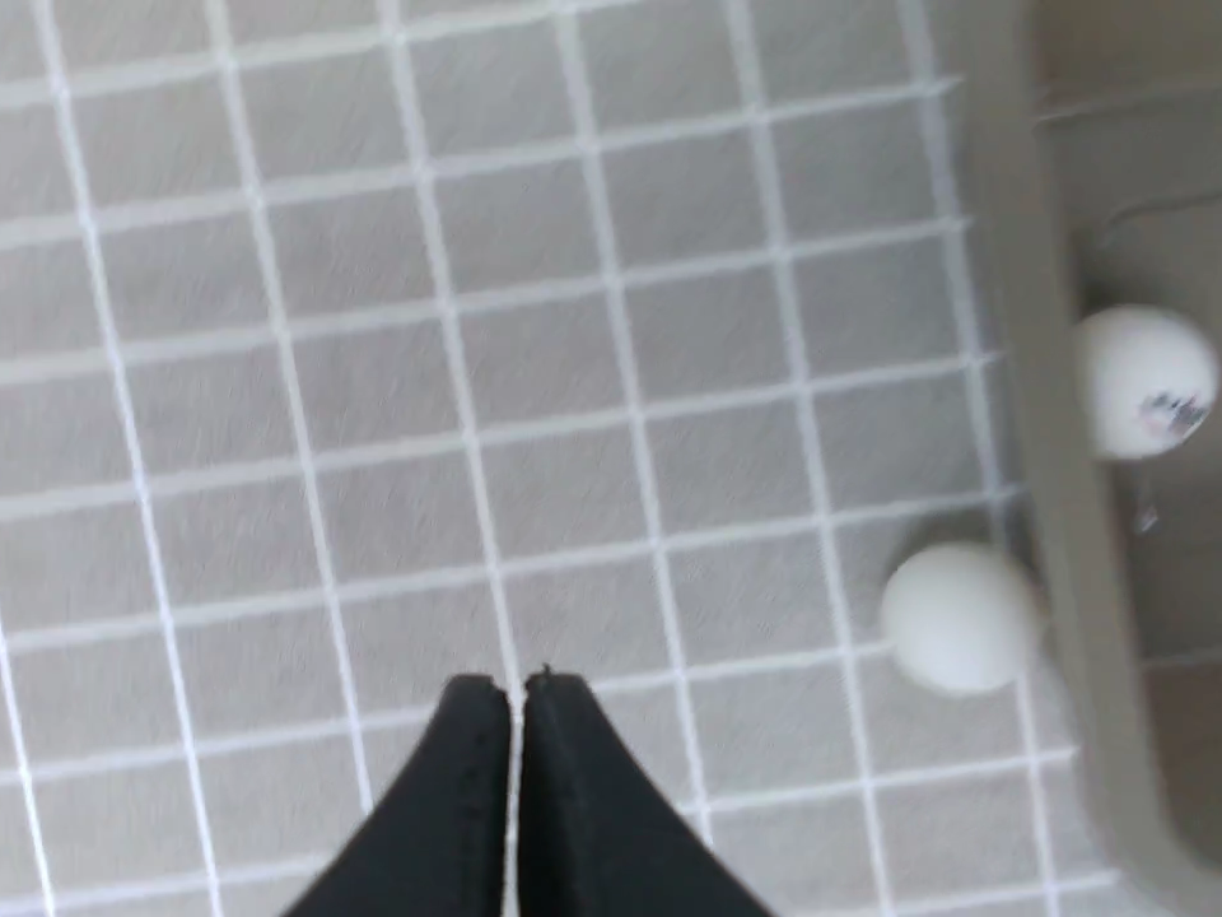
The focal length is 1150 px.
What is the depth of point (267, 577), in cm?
32.4
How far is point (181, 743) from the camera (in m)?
0.327
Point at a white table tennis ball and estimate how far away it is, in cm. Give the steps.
Position in the image: (962, 619)
Edge pixels: (950, 543), (975, 693)
Size in the image = √((975 - 950)² + (693 - 543)²) = 152 px
True size ≈ 4.1 cm
Depth = focal length · true size / size in the image = 1150 · 4.1 / 152 = 31.0 cm
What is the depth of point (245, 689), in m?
0.326
